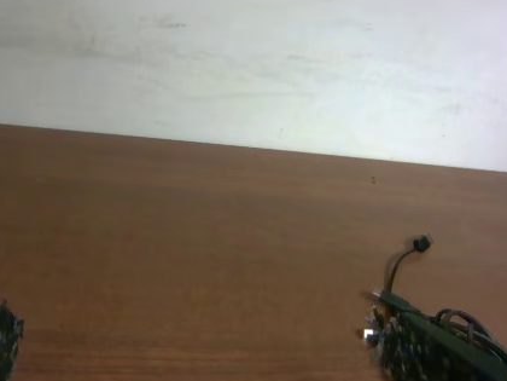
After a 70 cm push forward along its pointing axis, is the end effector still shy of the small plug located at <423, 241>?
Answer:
no
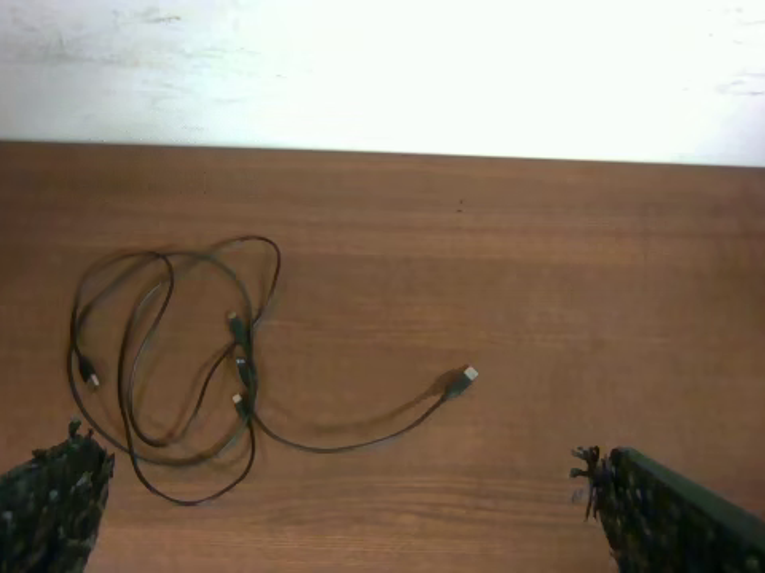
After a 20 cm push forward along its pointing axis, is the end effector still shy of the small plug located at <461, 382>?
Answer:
yes
